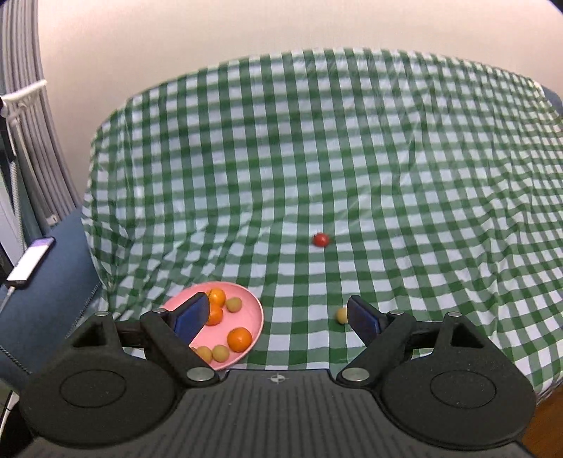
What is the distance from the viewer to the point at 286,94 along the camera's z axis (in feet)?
2.08

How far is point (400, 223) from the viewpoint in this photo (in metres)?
0.56

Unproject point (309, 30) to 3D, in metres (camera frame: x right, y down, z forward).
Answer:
(0.096, -0.639, 0.632)

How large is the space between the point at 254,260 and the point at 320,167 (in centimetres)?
29.6

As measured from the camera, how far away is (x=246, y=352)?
1.155ft

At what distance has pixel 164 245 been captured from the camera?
63.8 centimetres

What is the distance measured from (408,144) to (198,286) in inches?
23.97

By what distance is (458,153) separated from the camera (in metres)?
0.58

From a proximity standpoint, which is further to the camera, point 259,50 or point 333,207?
point 259,50

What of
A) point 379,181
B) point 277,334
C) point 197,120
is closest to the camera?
point 277,334

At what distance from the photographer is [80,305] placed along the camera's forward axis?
426 millimetres

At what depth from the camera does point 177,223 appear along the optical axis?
26.41 inches

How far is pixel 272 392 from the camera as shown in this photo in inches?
2.03

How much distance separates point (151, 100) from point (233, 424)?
822 mm

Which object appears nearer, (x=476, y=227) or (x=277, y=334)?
(x=277, y=334)

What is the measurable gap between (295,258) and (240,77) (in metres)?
0.51

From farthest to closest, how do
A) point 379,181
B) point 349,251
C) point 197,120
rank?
point 197,120
point 379,181
point 349,251

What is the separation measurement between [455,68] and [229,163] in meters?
0.79

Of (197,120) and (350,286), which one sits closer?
(350,286)

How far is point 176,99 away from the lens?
635mm

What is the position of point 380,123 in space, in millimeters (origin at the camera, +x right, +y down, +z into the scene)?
(275, -301, 626)

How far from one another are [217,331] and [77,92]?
1.06 meters

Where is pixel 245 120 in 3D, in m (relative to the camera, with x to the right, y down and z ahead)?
(-0.089, -0.307, 0.654)
